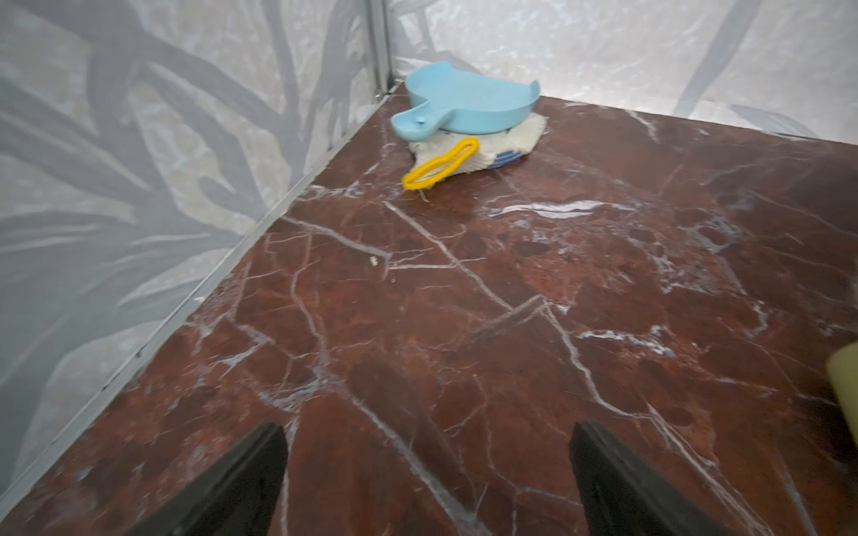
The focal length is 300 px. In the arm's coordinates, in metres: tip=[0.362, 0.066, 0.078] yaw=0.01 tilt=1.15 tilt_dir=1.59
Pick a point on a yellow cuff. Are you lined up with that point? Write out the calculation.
Yellow cuff: at (441, 164)
Going straight down, the gripper lands at: (430, 470)
Error right in the image ≈ 0.011 m
Error up in the image ≈ 0.200 m
Image right, in the arm's axes = (cos(yaw), sin(yaw)) = (cos(0.01), sin(0.01)) = (1.000, 0.010)
Image up, in the arm's axes = (-sin(yaw), cos(yaw)) = (-0.010, 1.000)
Move = error right × image right + error up × image up = 0.011 × (1.000, 0.010) + 0.200 × (-0.010, 1.000) = (0.009, 0.200) m
Goal = tip + move = (0.362, 0.066) + (0.009, 0.200) = (0.371, 0.266) m
Length of the move = √(0.009² + 0.200²) = 0.200 m
Lined up (within 0.02 m)? 0.200 ≥ 0.02, so no
